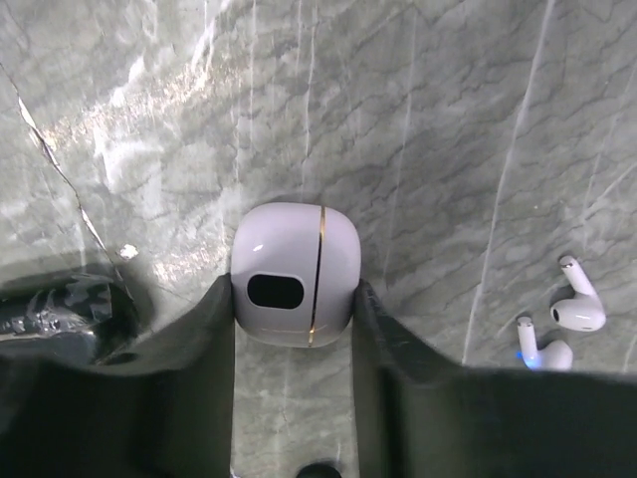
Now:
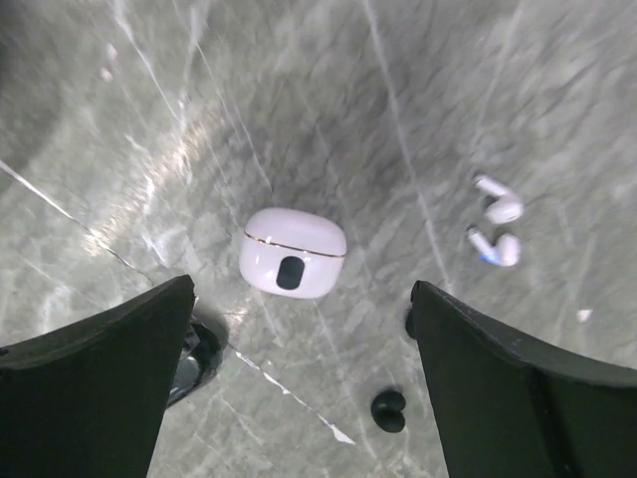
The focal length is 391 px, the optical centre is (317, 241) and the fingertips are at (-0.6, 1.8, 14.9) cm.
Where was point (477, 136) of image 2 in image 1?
[593, 209]
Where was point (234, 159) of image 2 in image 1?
[277, 86]
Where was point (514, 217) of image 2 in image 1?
[589, 328]
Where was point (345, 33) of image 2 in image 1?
out of view
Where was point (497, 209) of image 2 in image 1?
[571, 309]
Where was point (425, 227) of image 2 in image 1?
[473, 291]
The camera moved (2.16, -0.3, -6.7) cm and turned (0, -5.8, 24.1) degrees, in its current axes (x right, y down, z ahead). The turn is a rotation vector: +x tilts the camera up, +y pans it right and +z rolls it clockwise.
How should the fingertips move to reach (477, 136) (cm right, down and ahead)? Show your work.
Match in image 1: (593, 209)
Lens distortion: small
With the camera's turn undone = (593, 209) rotated by (0, 5.8, -24.1) degrees = (614, 79)
Shift in x = 614 - 477 = 137 px
Pixels from centre = 614 - 317 = 297 px
Depth = (focal length * move right - pixels from centre * move ahead) / shift = (391 * 2.16 - 297 * (-6.7)) / 137 = (844.56 - (-1989.9)) / 137 = 2834.46 / 137 = 20.7 cm
Right of the camera = (x - centre x) * depth / focal length = (477 - 317) * 20.7 / 391 = 8.5 cm
Down from the camera = (y - centre y) * depth / focal length = (136 - 241) * 20.7 / 391 = -5.6 cm
From the fingertips = (right, down, depth) - fingertips = (8.5, -5.6, 20.7) - (-0.6, 1.8, 14.9) = (9.1, -7.4, 5.8) cm
Between the fingers? no
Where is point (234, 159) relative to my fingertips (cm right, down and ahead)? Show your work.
Match in image 1: (277, 86)
Lens distortion: small
With the camera's turn undone = (277, 86) rotated by (0, 5.8, -24.1) degrees = (257, 109)
Shift in y = 109 - 159 = -50 px
Pixels from centre = 109 - 241 = -132 px
Depth = (focal length * move down - pixels from centre * move ahead) / shift = (391 * (-0.3) - (-132) * (-6.7)) / (-50) = (-117.3 - 884.4) / (-50) = -1001.7 / (-50) = 20.0 cm
Right of the camera = (x - centre x) * depth / focal length = (234 - 317) * 20.0 / 391 = -4.2 cm
Down from the camera = (y - centre y) * depth / focal length = (159 - 241) * 20.0 / 391 = -4.2 cm
From the fingertips = (right, down, depth) - fingertips = (-4.2, -4.2, 20.0) - (-0.6, 1.8, 14.9) = (-3.6, -6.0, 5.1) cm
Between the fingers? no
